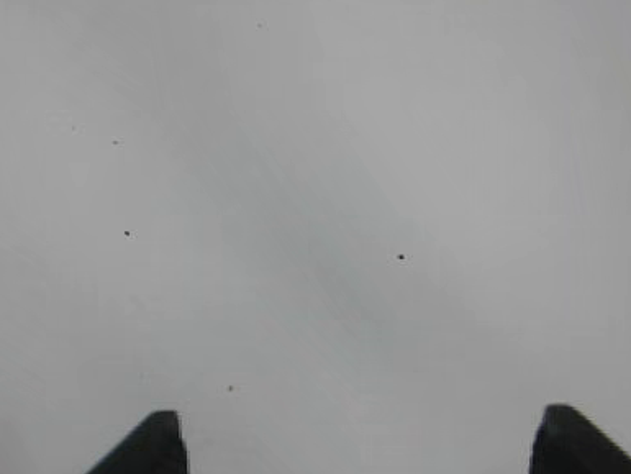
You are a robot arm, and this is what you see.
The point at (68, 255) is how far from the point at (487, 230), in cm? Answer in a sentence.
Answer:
Taking depth into account, the point at (487, 230) and the point at (68, 255) are 15.8cm apart.
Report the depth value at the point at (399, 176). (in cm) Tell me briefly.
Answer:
The scene depth at the point at (399, 176) is 31.0cm.
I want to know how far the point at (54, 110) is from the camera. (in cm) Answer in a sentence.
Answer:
The distance between the lens and the point at (54, 110) is 30.4cm.
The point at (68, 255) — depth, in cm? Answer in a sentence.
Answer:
The distance from the camera to the point at (68, 255) is 30.3cm.
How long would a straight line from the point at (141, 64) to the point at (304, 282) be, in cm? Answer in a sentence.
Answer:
The vector from the point at (141, 64) to the point at (304, 282) has a length of 10.1cm.
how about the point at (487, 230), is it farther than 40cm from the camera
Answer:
no
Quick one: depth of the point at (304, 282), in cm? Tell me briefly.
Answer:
Measured from the camera, the point at (304, 282) is 30.7cm away.
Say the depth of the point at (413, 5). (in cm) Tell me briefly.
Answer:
The scene depth at the point at (413, 5) is 31.2cm.
